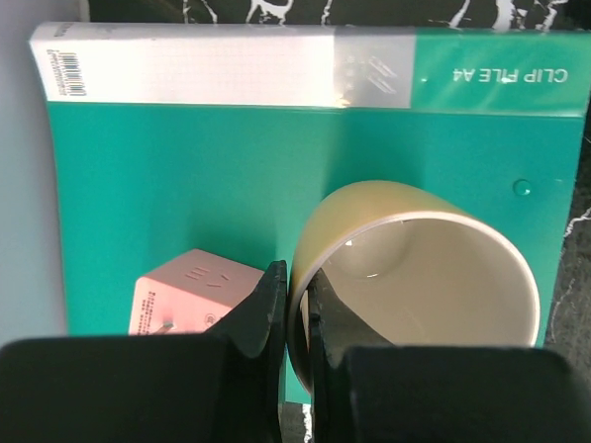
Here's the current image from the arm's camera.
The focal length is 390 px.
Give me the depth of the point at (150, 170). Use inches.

9.8in

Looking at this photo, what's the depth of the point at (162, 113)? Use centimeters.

23.8cm

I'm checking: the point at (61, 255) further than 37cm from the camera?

no

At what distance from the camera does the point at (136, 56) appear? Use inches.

9.0in

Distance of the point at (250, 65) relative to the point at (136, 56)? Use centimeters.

7.2cm

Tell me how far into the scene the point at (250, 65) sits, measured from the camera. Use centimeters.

21.7cm

